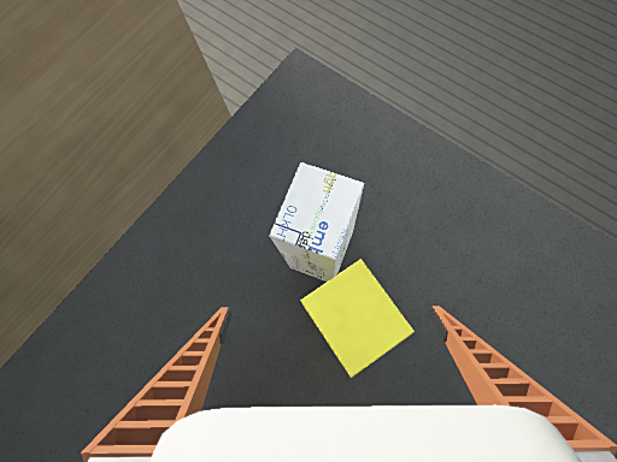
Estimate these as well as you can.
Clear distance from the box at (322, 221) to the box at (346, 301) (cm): 1.0
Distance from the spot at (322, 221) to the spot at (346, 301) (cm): 5.6
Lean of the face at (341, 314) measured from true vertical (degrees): 90
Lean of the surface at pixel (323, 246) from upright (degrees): 89
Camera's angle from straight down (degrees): 16
